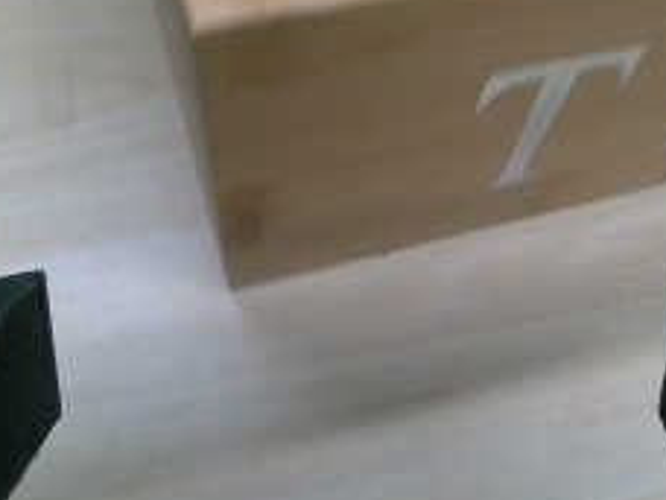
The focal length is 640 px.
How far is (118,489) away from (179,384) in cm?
2.4

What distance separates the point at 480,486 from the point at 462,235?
0.059 m

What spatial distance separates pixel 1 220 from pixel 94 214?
0.022m

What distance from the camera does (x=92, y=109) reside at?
0.170m

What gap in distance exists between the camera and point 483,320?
0.144 metres

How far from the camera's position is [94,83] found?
175mm

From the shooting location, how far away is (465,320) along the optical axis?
0.472 feet

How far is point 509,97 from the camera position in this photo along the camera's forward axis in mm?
115

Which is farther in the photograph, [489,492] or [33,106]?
[33,106]

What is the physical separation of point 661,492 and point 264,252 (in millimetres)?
93

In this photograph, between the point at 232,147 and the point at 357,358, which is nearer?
the point at 232,147

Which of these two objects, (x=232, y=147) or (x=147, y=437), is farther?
(x=147, y=437)

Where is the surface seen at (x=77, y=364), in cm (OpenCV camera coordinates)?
(-5.5, 2.4, 13.3)

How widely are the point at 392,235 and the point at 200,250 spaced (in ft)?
0.149

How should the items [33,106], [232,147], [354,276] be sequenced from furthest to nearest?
[33,106]
[354,276]
[232,147]

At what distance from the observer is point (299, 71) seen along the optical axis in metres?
0.093

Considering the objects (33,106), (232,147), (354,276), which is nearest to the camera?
(232,147)

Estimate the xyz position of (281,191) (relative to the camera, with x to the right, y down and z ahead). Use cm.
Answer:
(-1.0, -1.1, 11.7)

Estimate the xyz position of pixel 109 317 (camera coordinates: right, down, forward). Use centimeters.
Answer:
(-5.0, 1.5, 13.9)

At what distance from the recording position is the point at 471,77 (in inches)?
4.21

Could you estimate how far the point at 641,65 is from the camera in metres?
0.119

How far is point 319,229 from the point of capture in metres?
0.133

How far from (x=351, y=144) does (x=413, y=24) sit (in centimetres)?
2.5
